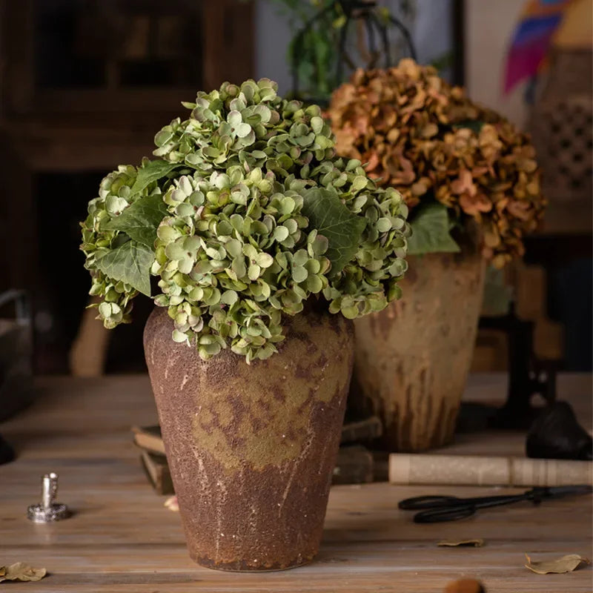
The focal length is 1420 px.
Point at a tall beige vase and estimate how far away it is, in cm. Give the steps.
Location: (420, 351)
Edges: (389, 449), (451, 253)
Span in the image = sqrt((451 - 389)^2 + (449 - 253)^2) = 206 px
Real span: about 25.6 cm
Distance = focal length * real span / span in the image = 1420 * 25.6 / 206 = 176.5 cm
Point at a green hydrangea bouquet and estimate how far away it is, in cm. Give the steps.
Location: (244, 225)
Edges: (84, 236), (406, 214)
Span in the image = sqrt((406 - 84)^2 + (236 - 214)^2) = 323 px
Real span: about 30.2 cm
Distance = focal length * real span / span in the image = 1420 * 30.2 / 323 = 132.8 cm
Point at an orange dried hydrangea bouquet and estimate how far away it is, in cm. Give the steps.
Location: (440, 158)
Edges: (348, 82), (531, 230)
Span in the image = sqrt((531 - 348)^2 + (230 - 82)^2) = 235 px
Real span: about 28.5 cm
Distance = focal length * real span / span in the image = 1420 * 28.5 / 235 = 172.2 cm
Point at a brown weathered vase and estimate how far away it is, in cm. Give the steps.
Location: (253, 440)
Edges: (244, 569), (290, 318)
Span in the image = sqrt((290 - 244)^2 + (569 - 318)^2) = 255 px
Real span: about 24.5 cm
Distance = focal length * real span / span in the image = 1420 * 24.5 / 255 = 136.4 cm
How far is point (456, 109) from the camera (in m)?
1.77
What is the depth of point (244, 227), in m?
1.26
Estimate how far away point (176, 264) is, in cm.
126.9
